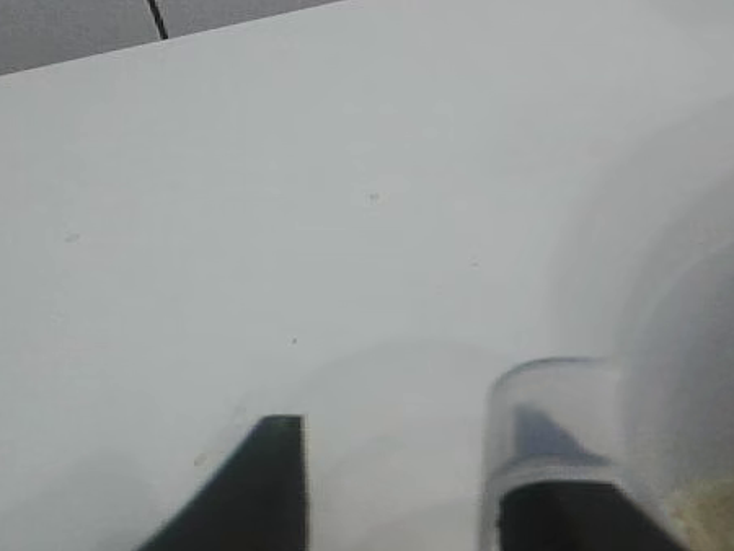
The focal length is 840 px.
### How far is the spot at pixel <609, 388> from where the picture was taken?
20.7 cm.

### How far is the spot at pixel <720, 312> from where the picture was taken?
21.2 cm.

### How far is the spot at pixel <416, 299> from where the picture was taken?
24.0 cm.

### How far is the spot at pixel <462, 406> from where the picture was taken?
20.9 cm.

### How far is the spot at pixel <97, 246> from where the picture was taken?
28.2 cm.

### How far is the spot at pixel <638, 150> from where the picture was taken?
27.4 cm.

